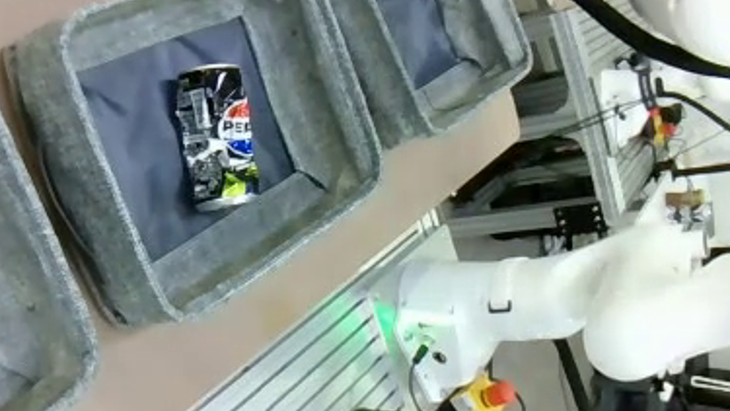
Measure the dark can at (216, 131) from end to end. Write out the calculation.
Real size ~ 11.4 cm
Opposite edges: (205, 66), (229, 208)
Apparent size = sqrt((229 - 205)**2 + (208 - 66)**2) = 144 px
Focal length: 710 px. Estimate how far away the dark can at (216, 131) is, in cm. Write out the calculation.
Depth = focal length * real size / apparent size = 710 * 11.4 / 144 = 56.2 cm
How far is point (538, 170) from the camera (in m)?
2.440
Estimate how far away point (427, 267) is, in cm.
101.0
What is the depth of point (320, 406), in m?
0.895
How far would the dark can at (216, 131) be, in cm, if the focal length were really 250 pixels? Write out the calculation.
Depth = focal length * real size / apparent size = 250 * 11.4 / 144 = 19.8 cm
